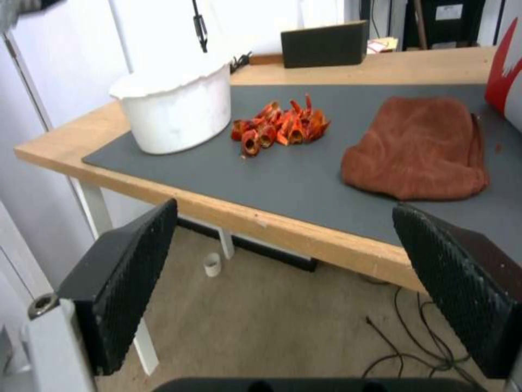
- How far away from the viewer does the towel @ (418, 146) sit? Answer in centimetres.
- 31 cm
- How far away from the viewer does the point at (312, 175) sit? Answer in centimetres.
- 34 cm
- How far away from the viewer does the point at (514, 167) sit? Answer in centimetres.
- 29 cm
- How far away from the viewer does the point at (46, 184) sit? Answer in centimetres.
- 108 cm
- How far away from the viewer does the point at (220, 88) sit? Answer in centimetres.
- 48 cm
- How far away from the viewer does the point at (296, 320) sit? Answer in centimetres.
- 111 cm
